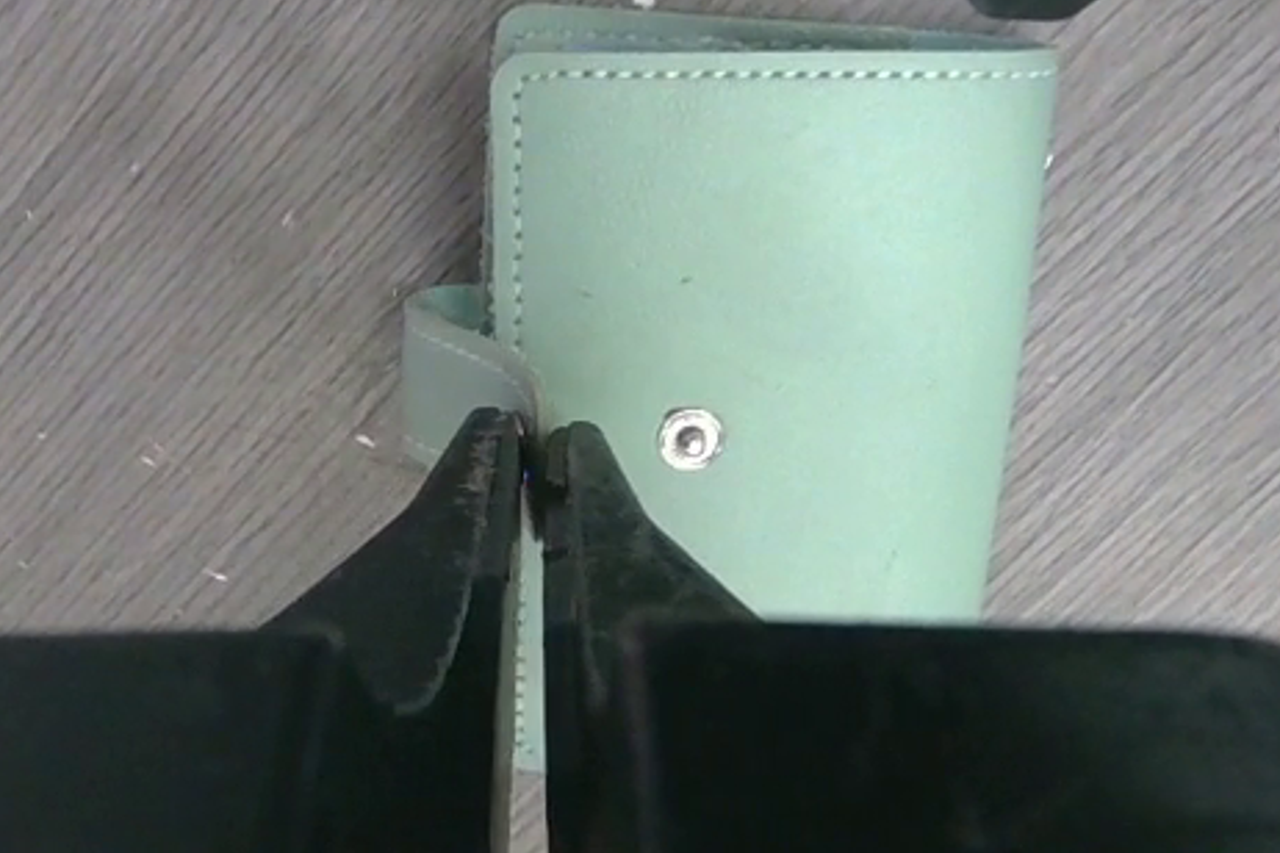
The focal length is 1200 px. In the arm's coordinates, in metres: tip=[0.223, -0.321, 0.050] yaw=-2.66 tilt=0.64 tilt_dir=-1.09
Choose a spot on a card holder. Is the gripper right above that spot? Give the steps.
Card holder: pixel (788, 261)
Where the gripper would land: (528, 360)
Gap right in the picture ≈ 0.034 m
Gap up in the picture ≈ 0.020 m
Picture right, in the arm's axes = (cos(yaw), sin(yaw)) = (cos(-2.66), sin(-2.66)) = (-0.886, -0.463)
Picture up, in the arm's axes = (-sin(yaw), cos(yaw)) = (0.463, -0.886)
Move = gap right * picture right + gap up * picture up = 0.034 * (-0.886, -0.463) + 0.020 * (0.463, -0.886) = (-0.021, -0.033) m
Goal = tip + move = (0.223, -0.321) + (-0.021, -0.033) = (0.202, -0.354) m
Distance to move = sqrt((-0.021)^2 + (-0.033)^2) = 0.039 m
Lined up (within 0.02 m)? 0.039 >= 0.02, so no
